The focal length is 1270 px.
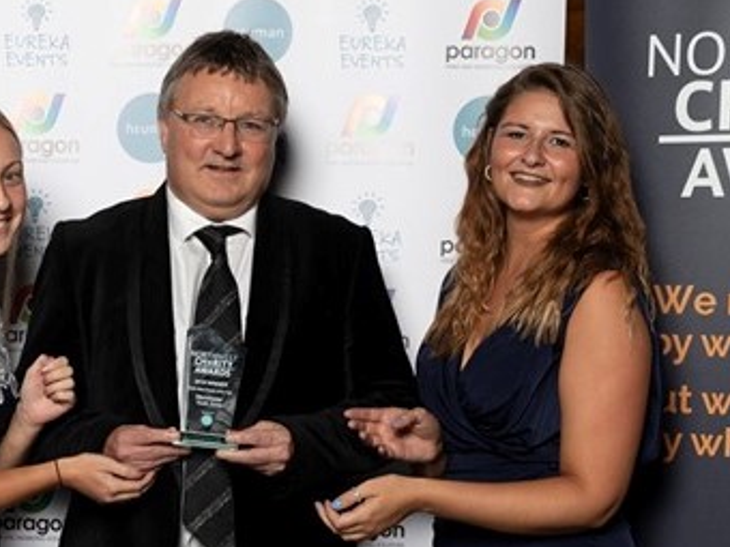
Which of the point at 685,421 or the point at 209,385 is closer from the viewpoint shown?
the point at 209,385

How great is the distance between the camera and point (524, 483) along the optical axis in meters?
2.26

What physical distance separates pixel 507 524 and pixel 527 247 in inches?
19.7

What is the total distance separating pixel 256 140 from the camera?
2.37 m

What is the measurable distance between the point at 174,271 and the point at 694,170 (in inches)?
44.0

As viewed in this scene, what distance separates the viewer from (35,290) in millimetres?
2372

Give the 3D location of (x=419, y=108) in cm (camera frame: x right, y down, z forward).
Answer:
(11, -36, 282)

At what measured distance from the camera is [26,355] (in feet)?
7.76

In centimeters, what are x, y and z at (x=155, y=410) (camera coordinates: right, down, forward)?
(-39, 25, 233)

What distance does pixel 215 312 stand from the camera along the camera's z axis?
7.74ft

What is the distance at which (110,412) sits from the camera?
235 centimetres

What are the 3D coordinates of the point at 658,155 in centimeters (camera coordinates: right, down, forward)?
(61, -24, 281)

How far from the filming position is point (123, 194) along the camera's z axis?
2751 millimetres

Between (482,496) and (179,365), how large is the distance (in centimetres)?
60

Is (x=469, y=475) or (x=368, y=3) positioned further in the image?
(x=368, y=3)

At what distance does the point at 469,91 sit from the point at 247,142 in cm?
66

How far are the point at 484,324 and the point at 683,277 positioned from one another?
650 mm

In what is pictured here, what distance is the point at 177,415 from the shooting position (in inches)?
92.3

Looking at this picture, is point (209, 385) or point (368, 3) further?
point (368, 3)

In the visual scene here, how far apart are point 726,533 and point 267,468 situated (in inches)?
41.1

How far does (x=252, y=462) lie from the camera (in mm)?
2286
